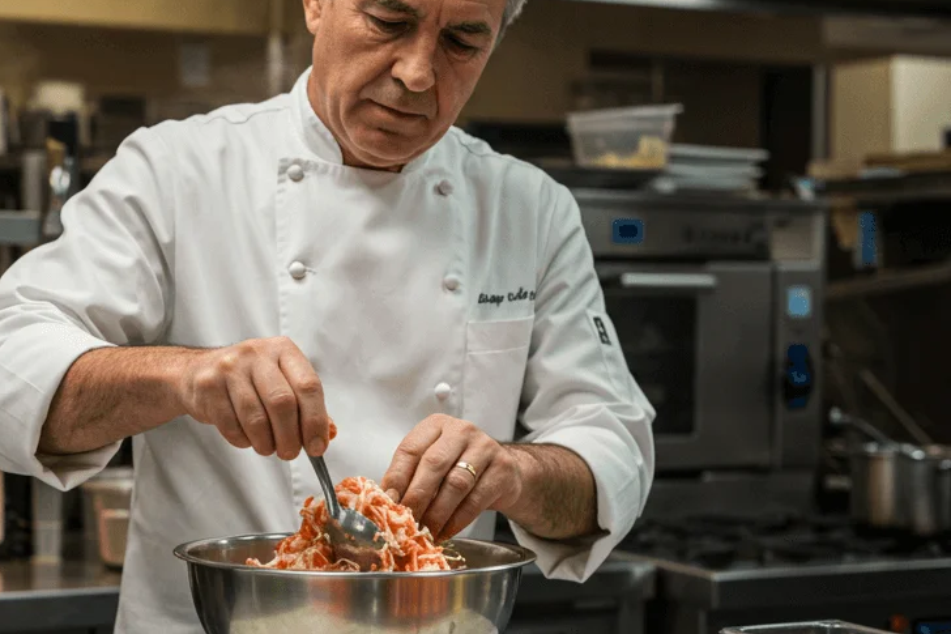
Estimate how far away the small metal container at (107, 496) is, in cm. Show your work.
Edge pixels: (132, 468), (91, 534)
Physical span ≈ 16.0 cm
Span in the image = sqrt((132 - 91)^2 + (534 - 468)^2) = 78 px
Focal length ≈ 1760 px
Distance from the camera = focal length * physical span / span in the image = 1760 * 16.0 / 78 = 361.0 cm
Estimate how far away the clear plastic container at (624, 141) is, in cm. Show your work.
Edge pixels: (567, 130), (674, 130)
Physical span ≈ 27.3 cm
Span in the image = 674 - 567 = 107 px
Distance from the camera = focal length * physical span / span in the image = 1760 * 27.3 / 107 = 449.0 cm
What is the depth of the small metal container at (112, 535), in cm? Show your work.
Edge pixels: (113, 509), (108, 568)
Physical span ≈ 11.7 cm
Span in the image = sqrt((113 - 108)^2 + (568 - 509)^2) = 59 px
Distance from the camera = focal length * physical span / span in the image = 1760 * 11.7 / 59 = 349.0 cm
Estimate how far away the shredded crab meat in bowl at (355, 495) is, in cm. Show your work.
Edge pixels: (245, 563), (464, 563)
Physical span ≈ 22.3 cm
Span in the image = 464 - 245 = 219 px
Distance from the camera = focal length * physical span / span in the image = 1760 * 22.3 / 219 = 179.2 cm
